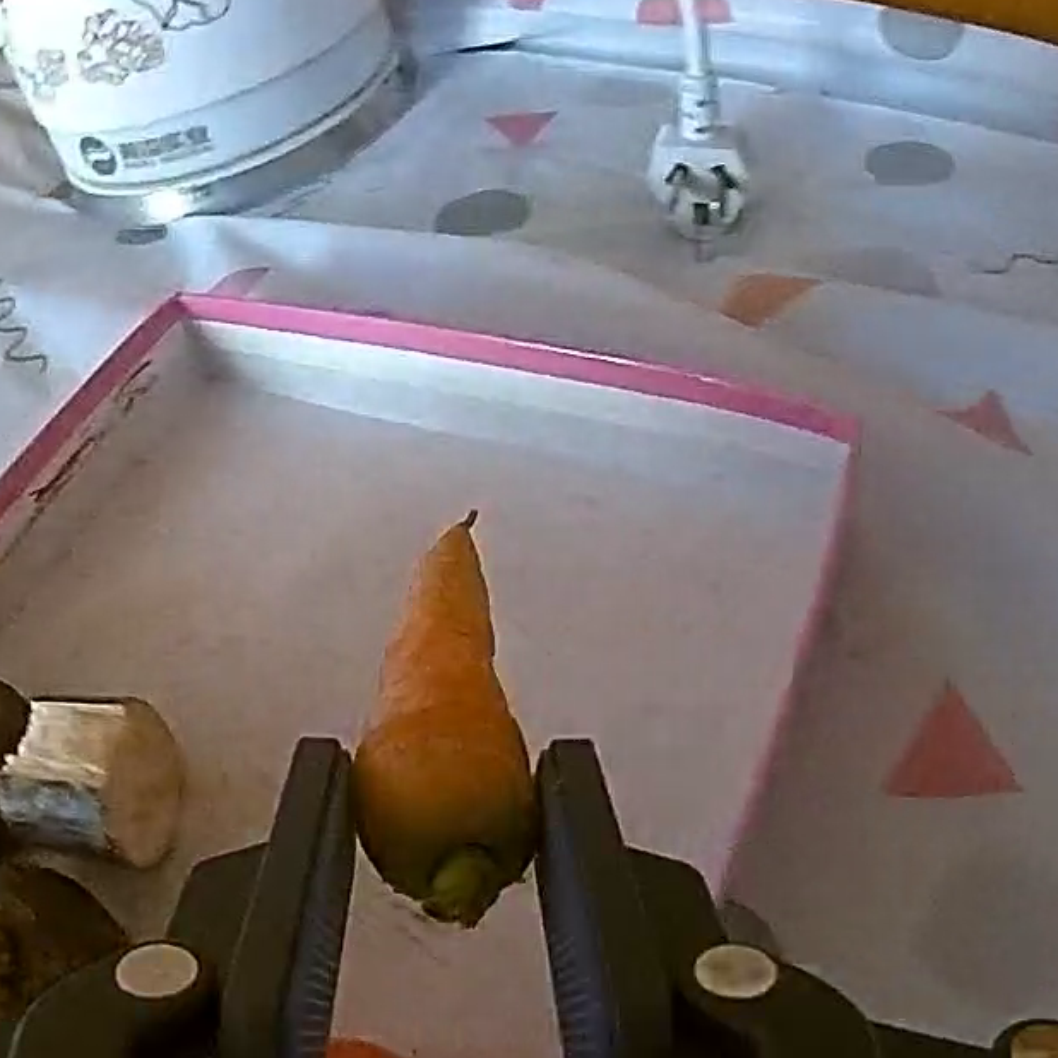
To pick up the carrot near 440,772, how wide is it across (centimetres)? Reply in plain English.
A gripper closing on the carrot near 440,772 needs an opening of about 1.7 centimetres.
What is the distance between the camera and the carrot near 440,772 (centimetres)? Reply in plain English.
The estimated depth of the carrot near 440,772 from the camera is 11.1 centimetres.
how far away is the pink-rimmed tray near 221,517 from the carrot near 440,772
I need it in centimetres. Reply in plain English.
The distance from the carrot near 440,772 to the pink-rimmed tray near 221,517 is 16.1 centimetres.
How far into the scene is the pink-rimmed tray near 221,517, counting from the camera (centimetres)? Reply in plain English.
The depth of the pink-rimmed tray near 221,517 is 26.1 centimetres.
